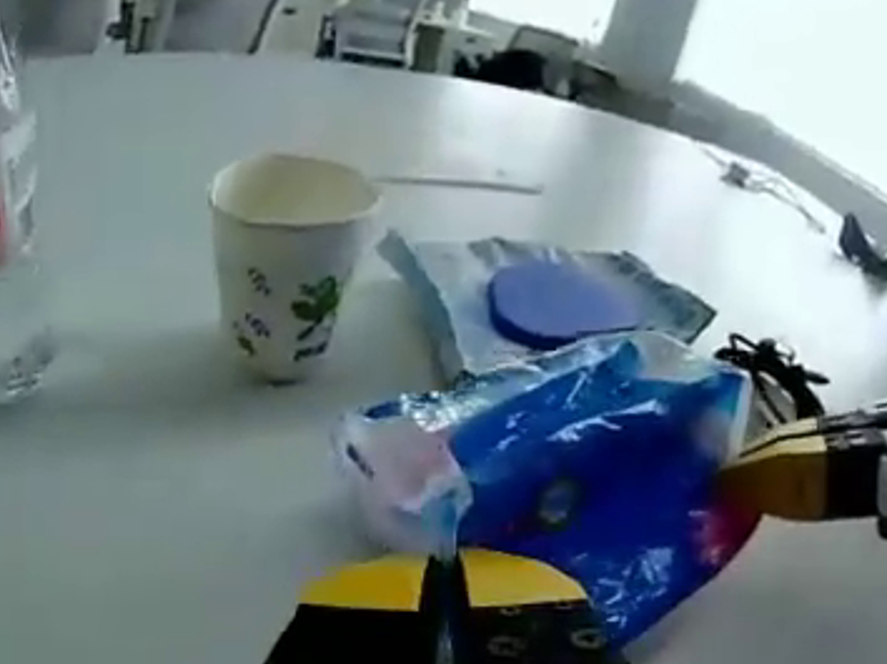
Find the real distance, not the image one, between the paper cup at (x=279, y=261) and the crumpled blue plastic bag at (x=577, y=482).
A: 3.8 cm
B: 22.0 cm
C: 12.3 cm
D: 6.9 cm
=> C
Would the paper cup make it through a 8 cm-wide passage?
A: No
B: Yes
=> B
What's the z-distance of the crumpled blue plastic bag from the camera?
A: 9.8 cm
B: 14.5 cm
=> B
